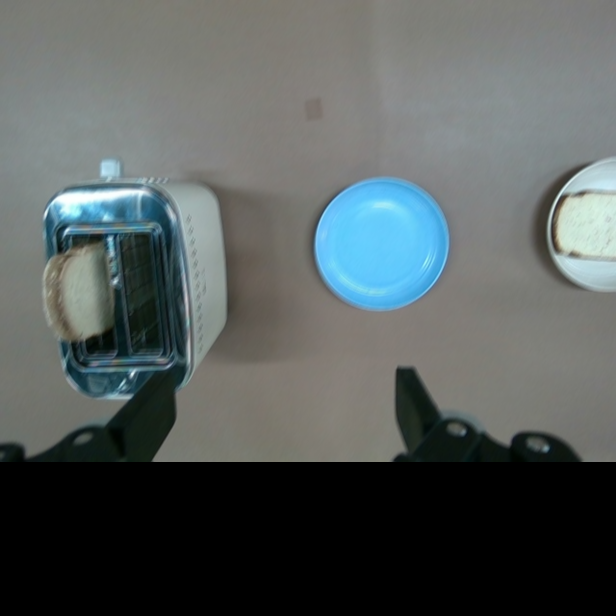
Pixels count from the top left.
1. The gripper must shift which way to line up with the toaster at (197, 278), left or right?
Left
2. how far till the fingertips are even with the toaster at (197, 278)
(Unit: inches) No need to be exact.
11 inches
